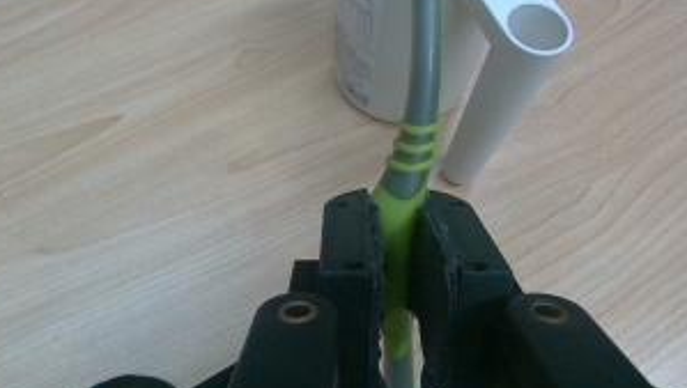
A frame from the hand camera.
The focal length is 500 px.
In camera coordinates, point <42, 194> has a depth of 22.9cm.
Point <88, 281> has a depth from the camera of 21.2cm.
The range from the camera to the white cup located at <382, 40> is 20.7cm.
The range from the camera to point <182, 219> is 22.7cm.
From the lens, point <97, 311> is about 20.6cm away.
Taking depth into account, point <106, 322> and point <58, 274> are 3.2cm apart.
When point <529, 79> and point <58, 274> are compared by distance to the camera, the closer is point <529, 79>.
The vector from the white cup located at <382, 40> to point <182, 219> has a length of 11.8cm.
